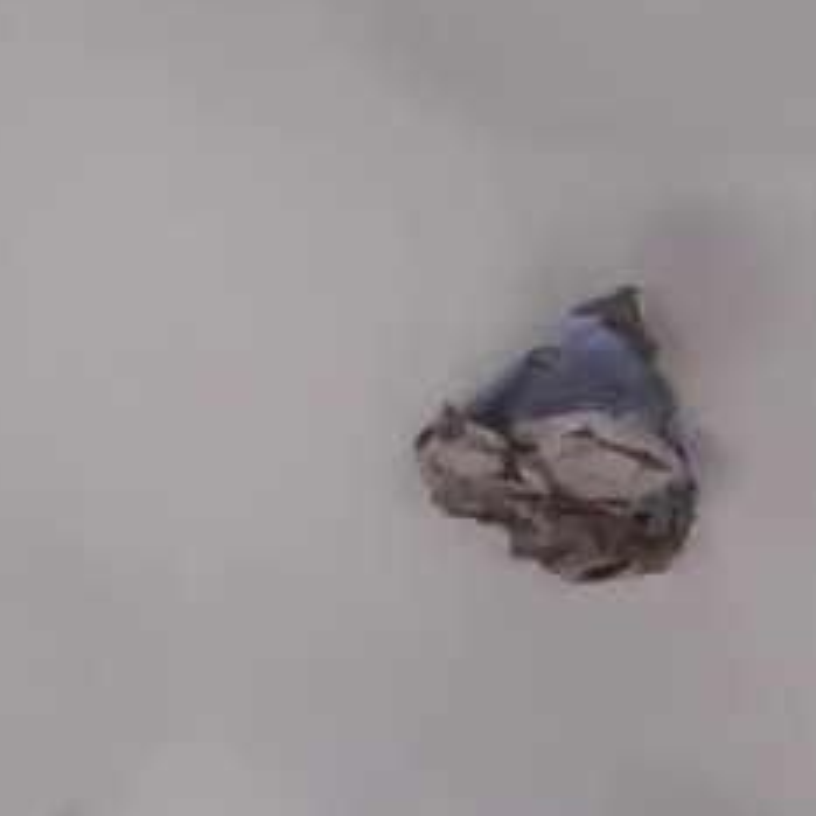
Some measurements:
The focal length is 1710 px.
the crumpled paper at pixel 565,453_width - 3.4cm.
